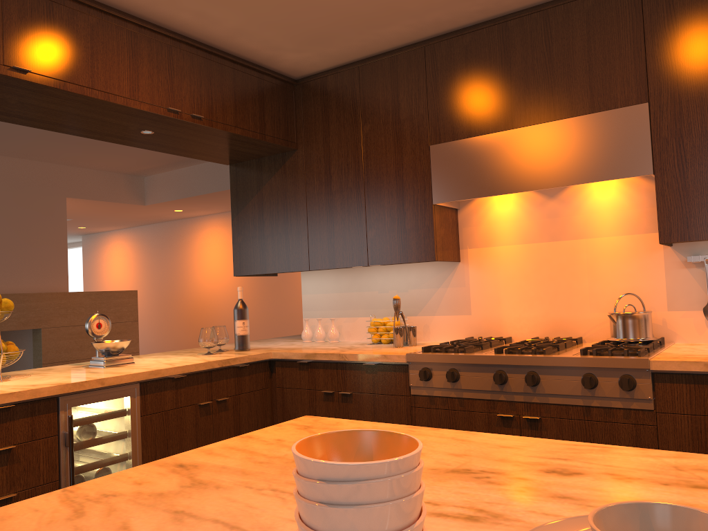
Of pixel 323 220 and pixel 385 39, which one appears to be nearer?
pixel 385 39

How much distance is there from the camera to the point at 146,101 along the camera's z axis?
2.92 m

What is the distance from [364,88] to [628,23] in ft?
4.68

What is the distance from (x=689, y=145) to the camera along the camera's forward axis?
2.59m

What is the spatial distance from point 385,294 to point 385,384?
2.86ft

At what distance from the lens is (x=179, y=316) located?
10.3 m

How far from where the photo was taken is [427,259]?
3300 mm

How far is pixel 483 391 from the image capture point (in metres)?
2.74

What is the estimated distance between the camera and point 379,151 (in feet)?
11.4

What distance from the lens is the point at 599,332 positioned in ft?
10.1

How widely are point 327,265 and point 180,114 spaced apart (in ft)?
3.96

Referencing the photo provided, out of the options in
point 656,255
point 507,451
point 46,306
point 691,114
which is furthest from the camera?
point 46,306

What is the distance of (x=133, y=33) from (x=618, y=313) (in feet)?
8.55

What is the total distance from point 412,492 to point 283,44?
3.11 meters

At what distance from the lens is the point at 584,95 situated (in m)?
2.84

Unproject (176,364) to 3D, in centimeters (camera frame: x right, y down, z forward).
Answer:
(-88, 49, 303)

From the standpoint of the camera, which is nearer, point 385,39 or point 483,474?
point 483,474

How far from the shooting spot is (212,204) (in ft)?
28.9

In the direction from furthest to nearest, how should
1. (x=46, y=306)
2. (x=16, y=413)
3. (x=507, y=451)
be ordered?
(x=46, y=306), (x=16, y=413), (x=507, y=451)

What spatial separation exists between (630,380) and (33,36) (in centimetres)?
274

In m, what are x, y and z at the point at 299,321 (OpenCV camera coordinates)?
(-0.78, 0.80, 8.80)

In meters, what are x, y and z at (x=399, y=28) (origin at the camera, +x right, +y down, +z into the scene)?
(0.24, -1.24, 3.21)

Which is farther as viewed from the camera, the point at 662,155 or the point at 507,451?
the point at 662,155
